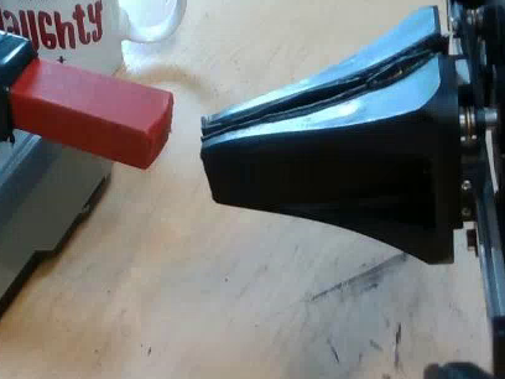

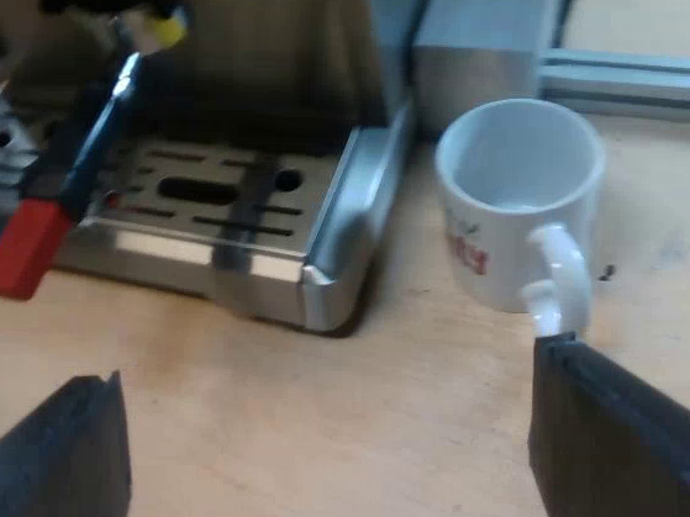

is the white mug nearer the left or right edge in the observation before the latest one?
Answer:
left
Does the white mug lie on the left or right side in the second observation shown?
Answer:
right
